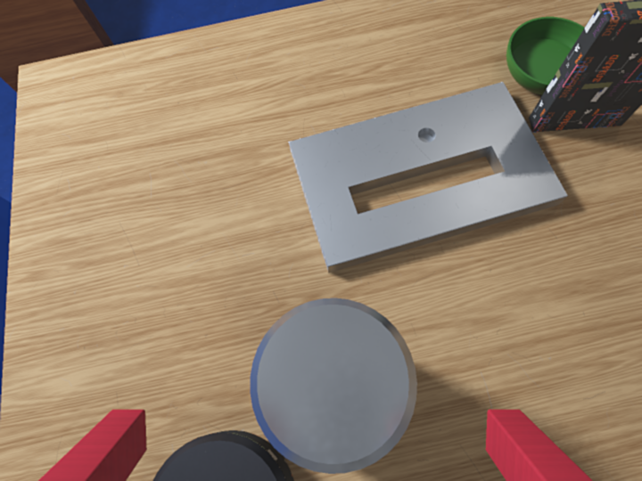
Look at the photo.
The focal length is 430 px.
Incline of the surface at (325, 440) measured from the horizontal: 0 deg
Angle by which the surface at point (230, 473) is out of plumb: 90 deg
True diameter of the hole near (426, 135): 0.5 inches
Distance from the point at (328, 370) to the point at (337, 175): 7.0 inches
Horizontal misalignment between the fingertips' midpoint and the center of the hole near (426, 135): 8.5 inches
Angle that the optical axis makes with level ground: 69 deg
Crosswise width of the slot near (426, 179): 0.9 inches
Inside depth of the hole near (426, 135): 0.3 inches
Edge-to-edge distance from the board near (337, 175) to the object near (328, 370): 1.7 inches
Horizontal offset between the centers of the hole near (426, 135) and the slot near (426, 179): 1.6 inches
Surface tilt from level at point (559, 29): 72 deg
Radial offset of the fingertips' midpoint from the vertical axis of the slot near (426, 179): 7.1 inches
